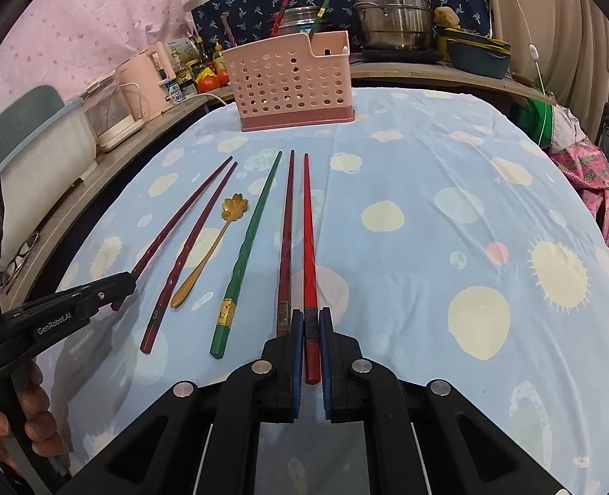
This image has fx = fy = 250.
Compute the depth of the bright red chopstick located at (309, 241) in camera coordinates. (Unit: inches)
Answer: Depth: 7.2 inches.
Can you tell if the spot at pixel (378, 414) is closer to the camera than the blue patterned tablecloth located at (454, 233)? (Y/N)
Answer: Y
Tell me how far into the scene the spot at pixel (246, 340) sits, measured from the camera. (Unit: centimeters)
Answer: I'd say 14.4 centimeters.
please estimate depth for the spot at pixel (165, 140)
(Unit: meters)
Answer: Close to 0.500 meters.
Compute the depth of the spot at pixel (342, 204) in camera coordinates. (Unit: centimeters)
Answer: 20.9 centimeters from the camera.
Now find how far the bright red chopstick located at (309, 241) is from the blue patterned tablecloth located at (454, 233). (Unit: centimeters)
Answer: That's roughly 11.0 centimeters.
